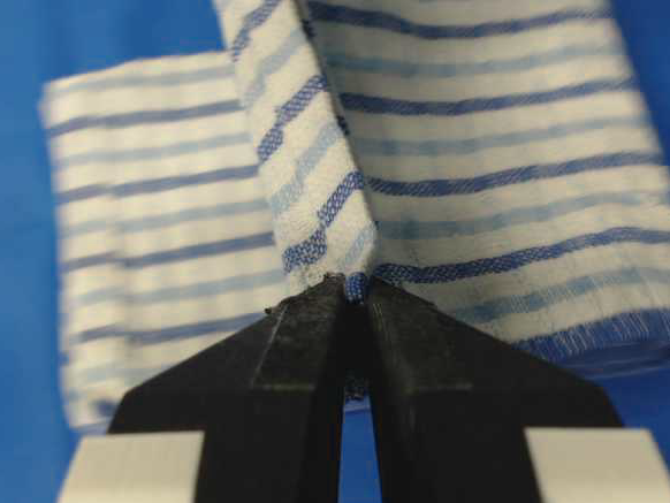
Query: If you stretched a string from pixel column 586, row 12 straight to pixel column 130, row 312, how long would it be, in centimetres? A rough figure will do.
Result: 18 centimetres or so.
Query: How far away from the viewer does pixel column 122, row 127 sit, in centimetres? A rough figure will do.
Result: 27 centimetres, roughly.
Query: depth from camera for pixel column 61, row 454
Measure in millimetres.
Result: 242 millimetres or so.
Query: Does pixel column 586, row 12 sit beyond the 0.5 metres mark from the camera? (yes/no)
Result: no
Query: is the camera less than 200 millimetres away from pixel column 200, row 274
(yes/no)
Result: no
